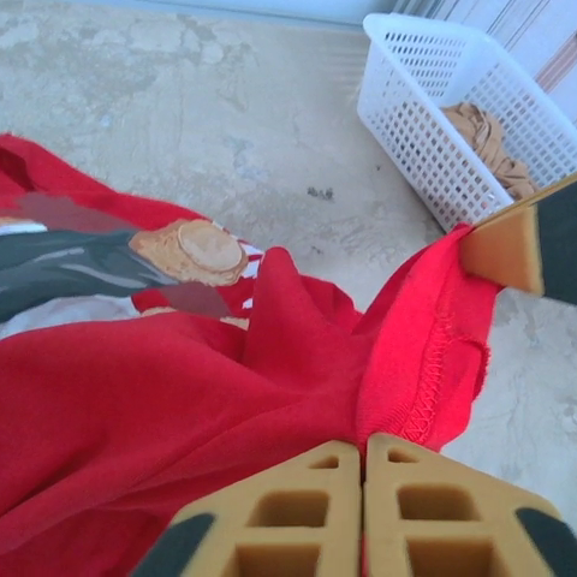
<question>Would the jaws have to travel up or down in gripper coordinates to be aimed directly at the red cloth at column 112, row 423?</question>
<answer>Down.</answer>
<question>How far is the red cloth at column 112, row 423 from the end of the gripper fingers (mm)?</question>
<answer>135 millimeters.</answer>
